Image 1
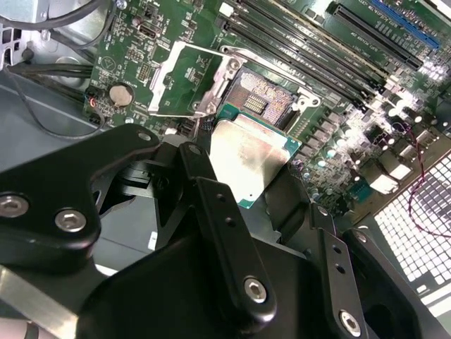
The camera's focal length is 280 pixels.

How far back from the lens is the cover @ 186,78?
24.8 cm
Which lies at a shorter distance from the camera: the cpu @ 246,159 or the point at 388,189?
the cpu @ 246,159
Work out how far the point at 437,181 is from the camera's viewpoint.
24.3 cm
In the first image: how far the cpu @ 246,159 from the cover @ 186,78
13.3 cm
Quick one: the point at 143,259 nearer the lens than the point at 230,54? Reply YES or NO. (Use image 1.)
YES
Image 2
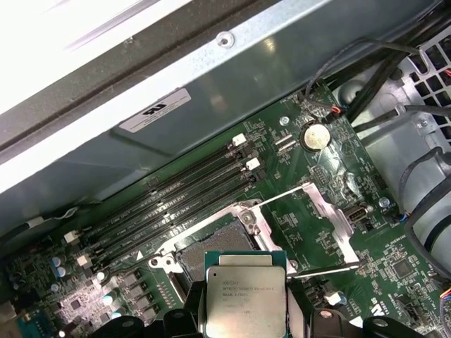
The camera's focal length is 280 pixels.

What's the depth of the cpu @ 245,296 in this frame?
14.8 cm
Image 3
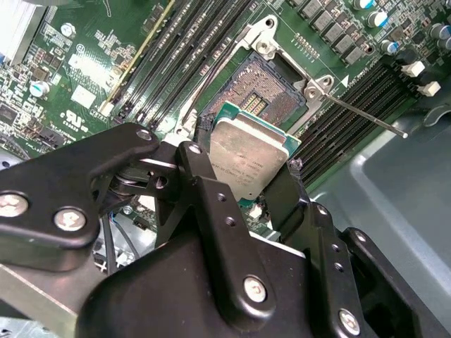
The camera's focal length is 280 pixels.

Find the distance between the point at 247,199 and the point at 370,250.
7.0 cm
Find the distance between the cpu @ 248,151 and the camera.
14.7 cm
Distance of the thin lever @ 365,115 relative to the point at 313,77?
5.3 cm
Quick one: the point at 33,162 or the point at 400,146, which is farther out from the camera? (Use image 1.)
the point at 400,146
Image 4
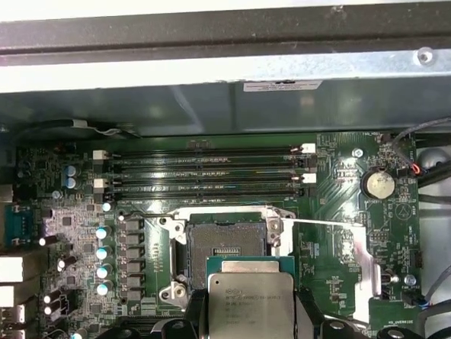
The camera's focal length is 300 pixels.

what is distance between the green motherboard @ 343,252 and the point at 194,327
14.8 cm
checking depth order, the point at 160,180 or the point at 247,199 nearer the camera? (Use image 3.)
the point at 160,180
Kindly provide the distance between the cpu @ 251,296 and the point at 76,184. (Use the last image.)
15.9 cm
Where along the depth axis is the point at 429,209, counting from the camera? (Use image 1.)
24.0 cm
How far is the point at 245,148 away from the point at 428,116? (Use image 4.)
11.8 cm
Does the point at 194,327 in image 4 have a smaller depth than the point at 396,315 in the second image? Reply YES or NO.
YES
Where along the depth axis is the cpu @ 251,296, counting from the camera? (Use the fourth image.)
14.7 cm
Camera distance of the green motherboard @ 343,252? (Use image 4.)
22.1 cm
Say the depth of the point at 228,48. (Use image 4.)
7.8 cm
